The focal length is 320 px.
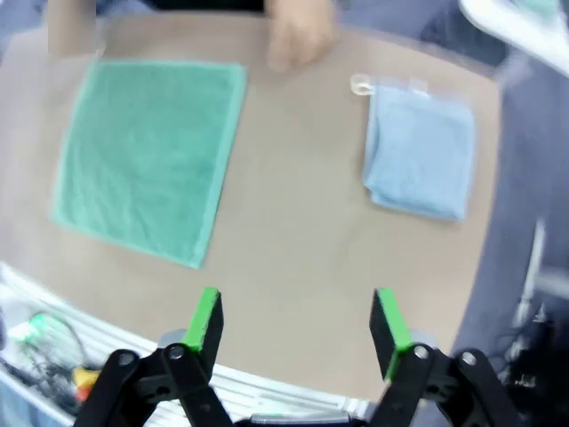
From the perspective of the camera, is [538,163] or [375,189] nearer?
[375,189]

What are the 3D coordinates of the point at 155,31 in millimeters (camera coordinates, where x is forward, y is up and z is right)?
(509, 365, -252)

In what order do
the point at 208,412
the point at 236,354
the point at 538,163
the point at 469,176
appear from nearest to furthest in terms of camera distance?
the point at 208,412 → the point at 469,176 → the point at 236,354 → the point at 538,163

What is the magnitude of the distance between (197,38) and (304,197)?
34.9cm

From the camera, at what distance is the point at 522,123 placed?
1321 millimetres

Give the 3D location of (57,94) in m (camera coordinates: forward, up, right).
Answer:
(0.523, 0.268, -0.485)

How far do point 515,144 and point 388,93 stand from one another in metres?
1.34

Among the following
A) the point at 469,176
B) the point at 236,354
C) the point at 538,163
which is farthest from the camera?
the point at 538,163

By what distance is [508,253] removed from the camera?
4.379 ft

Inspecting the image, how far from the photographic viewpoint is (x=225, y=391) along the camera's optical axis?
2.100ft

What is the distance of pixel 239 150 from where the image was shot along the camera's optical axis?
49.9 cm

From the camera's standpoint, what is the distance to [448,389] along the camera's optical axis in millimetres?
88

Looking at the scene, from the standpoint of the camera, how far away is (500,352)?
1.33 m

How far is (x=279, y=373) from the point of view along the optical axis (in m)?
0.49

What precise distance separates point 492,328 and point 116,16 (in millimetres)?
1895

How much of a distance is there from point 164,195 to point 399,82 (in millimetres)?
434

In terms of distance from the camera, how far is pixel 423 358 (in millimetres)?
92

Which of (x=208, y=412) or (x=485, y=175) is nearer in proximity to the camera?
(x=208, y=412)

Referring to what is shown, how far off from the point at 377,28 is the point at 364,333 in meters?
1.48

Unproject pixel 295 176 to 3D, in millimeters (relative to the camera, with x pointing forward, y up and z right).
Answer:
(494, 69, 14)

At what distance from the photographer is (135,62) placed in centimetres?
51.0

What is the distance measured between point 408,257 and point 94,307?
1.843 feet

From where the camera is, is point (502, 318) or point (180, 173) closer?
point (180, 173)
